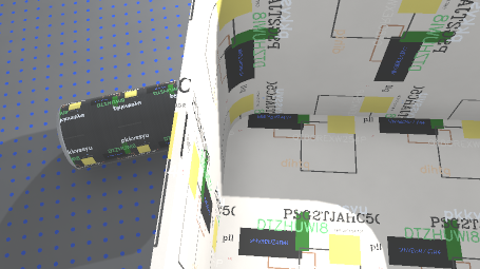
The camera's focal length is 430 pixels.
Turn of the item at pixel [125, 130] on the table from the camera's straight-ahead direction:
81°
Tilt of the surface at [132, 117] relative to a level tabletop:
23°
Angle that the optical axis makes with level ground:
60°
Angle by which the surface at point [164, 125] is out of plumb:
44°
